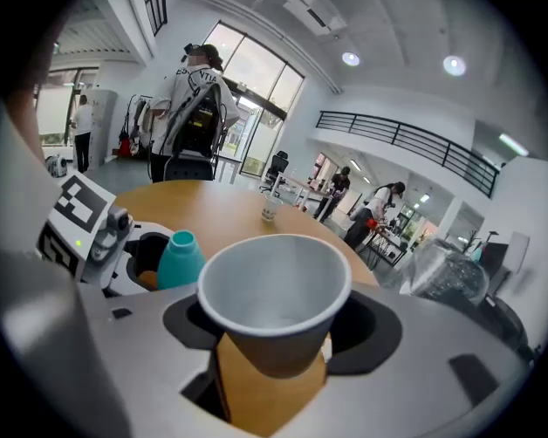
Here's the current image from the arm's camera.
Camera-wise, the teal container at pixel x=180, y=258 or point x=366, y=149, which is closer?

The teal container at pixel x=180, y=258

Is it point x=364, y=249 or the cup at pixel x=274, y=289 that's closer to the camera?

The cup at pixel x=274, y=289

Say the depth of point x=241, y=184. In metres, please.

About 3.53 m

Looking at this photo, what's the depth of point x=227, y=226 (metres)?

About 0.40 m

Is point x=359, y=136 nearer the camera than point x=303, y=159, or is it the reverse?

Point x=359, y=136

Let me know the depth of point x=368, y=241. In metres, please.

About 3.16 m

